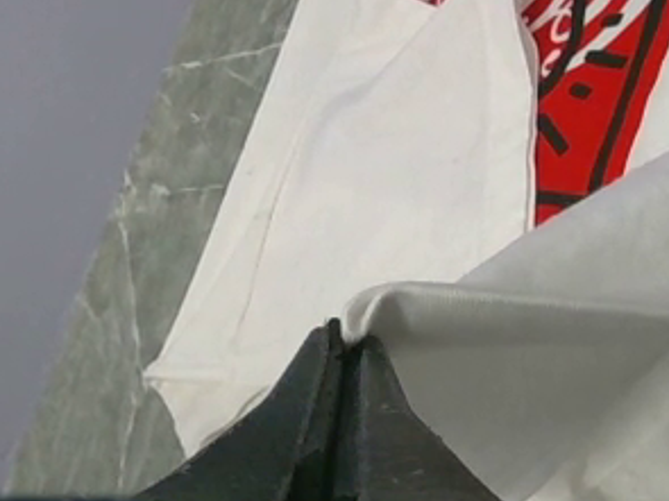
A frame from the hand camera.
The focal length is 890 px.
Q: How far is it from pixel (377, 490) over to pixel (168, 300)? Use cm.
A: 52.9 centimetres.
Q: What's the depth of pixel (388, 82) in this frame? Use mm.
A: 456 millimetres.
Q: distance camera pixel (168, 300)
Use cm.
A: 59.8 centimetres.
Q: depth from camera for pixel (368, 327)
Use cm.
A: 14.1 centimetres.
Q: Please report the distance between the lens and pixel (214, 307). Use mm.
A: 534 millimetres.
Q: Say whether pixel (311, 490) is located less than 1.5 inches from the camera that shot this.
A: No.
